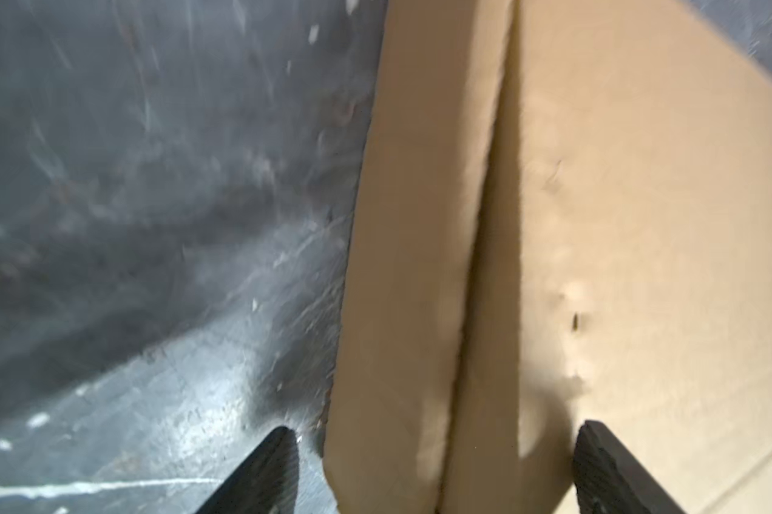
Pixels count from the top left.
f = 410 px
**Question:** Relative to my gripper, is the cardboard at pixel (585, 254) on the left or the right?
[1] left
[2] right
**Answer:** 2

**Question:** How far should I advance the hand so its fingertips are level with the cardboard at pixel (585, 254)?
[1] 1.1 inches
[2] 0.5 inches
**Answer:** 1

